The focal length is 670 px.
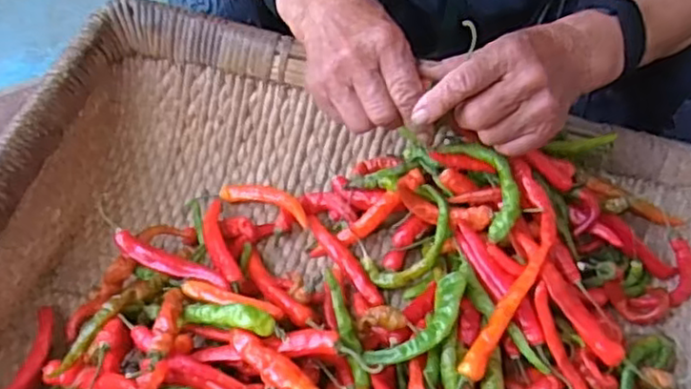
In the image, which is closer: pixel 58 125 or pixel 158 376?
pixel 158 376

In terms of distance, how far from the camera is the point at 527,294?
1.527ft

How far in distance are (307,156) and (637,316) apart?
0.986 feet

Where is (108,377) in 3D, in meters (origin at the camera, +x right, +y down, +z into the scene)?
(-0.155, 0.119, 0.442)

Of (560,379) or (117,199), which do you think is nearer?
(560,379)

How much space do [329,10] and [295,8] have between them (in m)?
0.04

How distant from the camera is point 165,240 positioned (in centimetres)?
59.0

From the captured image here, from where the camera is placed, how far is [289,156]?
1.983ft

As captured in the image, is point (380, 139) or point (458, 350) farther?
point (380, 139)

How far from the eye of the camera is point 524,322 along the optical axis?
46.4 centimetres

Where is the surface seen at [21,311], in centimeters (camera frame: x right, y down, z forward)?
(-26.3, 9.5, 55.0)

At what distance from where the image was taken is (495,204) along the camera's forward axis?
50.9 centimetres

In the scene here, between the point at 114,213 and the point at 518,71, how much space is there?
1.226ft

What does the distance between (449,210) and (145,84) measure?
0.30 meters

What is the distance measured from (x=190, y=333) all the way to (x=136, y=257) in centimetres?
7.9

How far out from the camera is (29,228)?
533 mm

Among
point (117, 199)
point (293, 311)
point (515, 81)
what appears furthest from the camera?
point (117, 199)

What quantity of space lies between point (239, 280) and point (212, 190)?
0.425ft

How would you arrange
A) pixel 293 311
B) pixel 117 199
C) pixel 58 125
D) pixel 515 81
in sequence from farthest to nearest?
pixel 117 199 → pixel 58 125 → pixel 293 311 → pixel 515 81

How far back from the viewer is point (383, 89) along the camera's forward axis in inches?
17.82

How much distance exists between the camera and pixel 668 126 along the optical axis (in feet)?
1.86

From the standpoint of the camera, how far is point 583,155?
57.2cm

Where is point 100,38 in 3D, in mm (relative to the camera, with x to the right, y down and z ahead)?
(-208, -132, 578)
